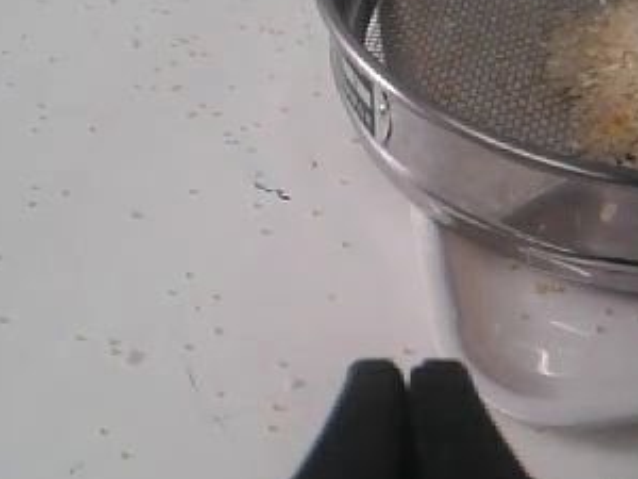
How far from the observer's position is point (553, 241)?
0.889 feet

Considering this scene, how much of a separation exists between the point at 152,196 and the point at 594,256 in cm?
14.0

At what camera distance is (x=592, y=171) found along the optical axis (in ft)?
0.80

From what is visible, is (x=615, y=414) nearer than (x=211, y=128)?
Yes

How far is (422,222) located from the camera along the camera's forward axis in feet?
1.01

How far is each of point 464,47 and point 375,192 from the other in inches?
2.54

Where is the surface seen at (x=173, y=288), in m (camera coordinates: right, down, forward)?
(-0.042, 0.014, 0.306)

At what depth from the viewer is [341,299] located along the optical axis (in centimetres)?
29.6

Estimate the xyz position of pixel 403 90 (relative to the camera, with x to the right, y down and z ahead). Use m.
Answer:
(0.022, -0.039, 0.269)

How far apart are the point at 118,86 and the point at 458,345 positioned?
0.536 feet

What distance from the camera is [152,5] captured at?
0.40m

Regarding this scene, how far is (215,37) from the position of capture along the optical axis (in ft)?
1.26

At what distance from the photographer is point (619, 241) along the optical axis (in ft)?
0.85

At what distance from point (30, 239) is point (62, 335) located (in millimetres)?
41

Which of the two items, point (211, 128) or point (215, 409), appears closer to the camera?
point (215, 409)

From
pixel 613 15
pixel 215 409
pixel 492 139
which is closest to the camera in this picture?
pixel 492 139

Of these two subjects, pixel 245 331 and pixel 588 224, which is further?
pixel 245 331

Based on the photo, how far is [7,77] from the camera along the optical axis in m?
0.38

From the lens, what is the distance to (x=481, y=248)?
0.30m

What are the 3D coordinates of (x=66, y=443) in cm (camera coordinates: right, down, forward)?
(-6.3, 5.1, 27.7)

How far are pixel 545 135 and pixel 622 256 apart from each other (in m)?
0.06

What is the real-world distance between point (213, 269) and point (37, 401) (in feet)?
0.19

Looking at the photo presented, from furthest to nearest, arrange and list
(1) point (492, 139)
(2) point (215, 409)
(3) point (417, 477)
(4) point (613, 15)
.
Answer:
1. (4) point (613, 15)
2. (2) point (215, 409)
3. (1) point (492, 139)
4. (3) point (417, 477)
